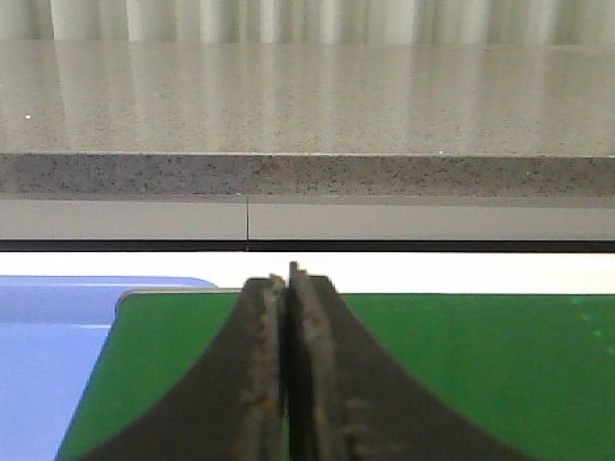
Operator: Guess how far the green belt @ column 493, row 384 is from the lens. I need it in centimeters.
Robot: 32.8
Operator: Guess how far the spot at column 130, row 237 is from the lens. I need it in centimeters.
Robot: 59.4
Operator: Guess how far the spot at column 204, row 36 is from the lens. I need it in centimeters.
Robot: 102.0
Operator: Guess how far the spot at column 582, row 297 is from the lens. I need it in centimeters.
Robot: 40.1
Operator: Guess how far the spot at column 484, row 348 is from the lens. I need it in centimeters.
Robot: 35.3
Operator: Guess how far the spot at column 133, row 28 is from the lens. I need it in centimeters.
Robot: 102.1
